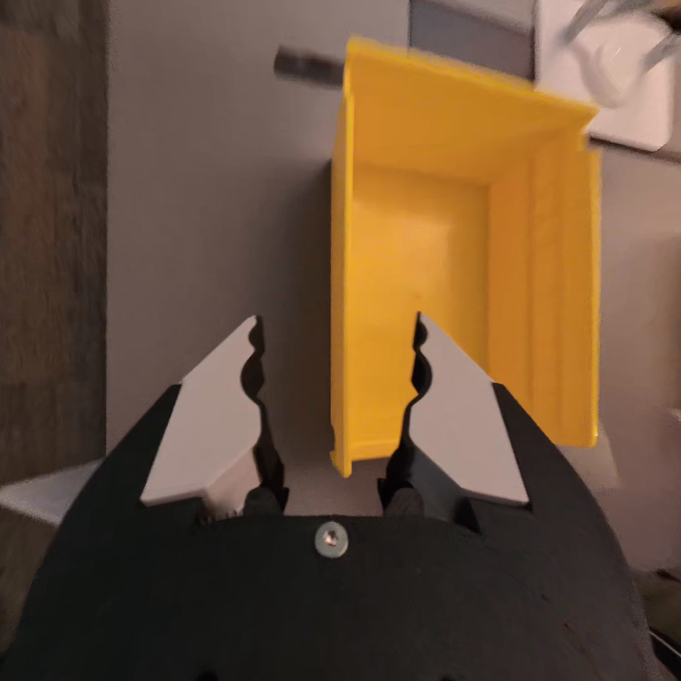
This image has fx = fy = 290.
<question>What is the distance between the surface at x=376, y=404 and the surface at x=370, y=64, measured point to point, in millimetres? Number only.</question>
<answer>271</answer>
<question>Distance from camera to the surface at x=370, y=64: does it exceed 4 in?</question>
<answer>Yes</answer>
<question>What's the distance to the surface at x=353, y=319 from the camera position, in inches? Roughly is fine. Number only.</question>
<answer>11</answer>
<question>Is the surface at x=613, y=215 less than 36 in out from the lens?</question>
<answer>Yes</answer>
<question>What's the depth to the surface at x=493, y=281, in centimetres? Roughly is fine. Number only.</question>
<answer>32</answer>
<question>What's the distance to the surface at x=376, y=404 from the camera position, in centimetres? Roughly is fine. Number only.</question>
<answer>29</answer>
